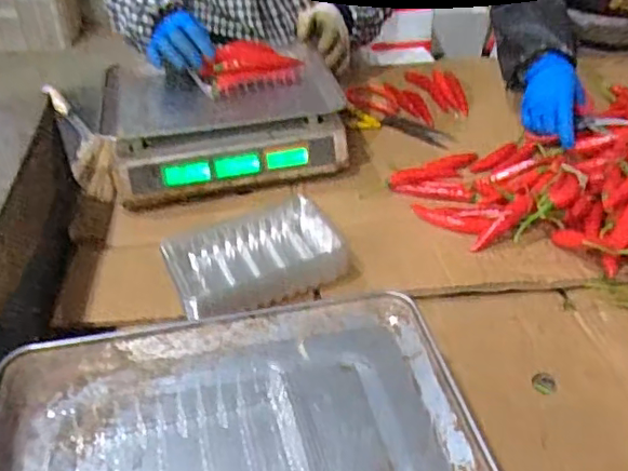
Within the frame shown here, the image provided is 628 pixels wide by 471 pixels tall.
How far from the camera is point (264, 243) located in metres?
0.718

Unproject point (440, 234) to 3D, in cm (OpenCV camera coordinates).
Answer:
(15.2, -0.1, 76.0)

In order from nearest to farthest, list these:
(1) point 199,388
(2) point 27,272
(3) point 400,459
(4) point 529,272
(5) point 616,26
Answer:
1. (3) point 400,459
2. (1) point 199,388
3. (2) point 27,272
4. (4) point 529,272
5. (5) point 616,26

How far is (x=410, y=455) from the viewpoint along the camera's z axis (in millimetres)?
420

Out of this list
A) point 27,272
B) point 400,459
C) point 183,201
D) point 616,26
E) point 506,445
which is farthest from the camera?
point 616,26

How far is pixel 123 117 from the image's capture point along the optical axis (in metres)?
0.833

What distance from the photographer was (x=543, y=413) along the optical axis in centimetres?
58.1

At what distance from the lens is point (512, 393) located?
0.596 m

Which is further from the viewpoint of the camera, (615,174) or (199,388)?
(615,174)

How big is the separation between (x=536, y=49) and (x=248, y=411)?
713 mm

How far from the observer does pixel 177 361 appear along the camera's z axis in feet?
1.591

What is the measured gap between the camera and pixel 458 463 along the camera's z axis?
16.17 inches

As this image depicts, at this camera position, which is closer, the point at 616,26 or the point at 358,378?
the point at 358,378

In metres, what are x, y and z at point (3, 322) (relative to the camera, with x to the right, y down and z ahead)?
(-0.280, 0.078, 0.552)

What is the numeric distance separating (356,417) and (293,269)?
0.240 meters

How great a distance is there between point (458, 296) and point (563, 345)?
0.113m

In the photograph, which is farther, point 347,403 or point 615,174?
point 615,174

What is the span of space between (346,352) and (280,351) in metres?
0.052

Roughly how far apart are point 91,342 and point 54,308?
21.8 cm

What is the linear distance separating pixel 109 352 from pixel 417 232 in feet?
1.359

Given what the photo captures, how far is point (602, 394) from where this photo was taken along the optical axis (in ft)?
1.946

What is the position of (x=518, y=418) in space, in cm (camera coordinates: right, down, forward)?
(18.5, 16.7, 57.6)

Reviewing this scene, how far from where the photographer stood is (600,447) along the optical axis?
0.550 metres
